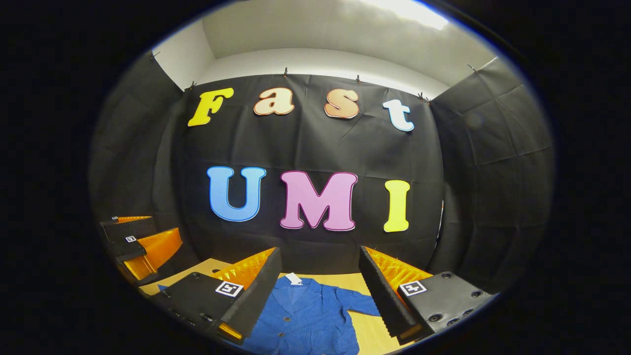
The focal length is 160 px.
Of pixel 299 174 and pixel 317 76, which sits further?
pixel 317 76

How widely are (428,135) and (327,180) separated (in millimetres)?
790

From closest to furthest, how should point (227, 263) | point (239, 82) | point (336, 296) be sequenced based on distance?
point (336, 296), point (227, 263), point (239, 82)

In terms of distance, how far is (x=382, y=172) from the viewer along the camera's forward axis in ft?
2.62

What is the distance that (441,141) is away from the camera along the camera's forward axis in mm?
811

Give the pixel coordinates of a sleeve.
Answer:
(363, 304)

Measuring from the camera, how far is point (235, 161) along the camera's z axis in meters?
0.78

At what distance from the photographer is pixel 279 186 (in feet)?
2.54

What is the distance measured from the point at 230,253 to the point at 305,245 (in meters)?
0.45

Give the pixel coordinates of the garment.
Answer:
[306,318]

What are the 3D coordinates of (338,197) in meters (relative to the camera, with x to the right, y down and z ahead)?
(0.111, 0.090, 0.772)

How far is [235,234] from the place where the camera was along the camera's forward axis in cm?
73.8

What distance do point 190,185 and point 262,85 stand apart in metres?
0.88

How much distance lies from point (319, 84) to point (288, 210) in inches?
36.91

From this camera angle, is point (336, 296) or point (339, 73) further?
point (339, 73)

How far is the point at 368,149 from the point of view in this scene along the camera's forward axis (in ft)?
2.64

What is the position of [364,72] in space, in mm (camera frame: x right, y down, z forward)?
(395, -1019, 963)

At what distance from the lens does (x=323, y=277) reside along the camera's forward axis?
0.66m

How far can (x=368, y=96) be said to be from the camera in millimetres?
873
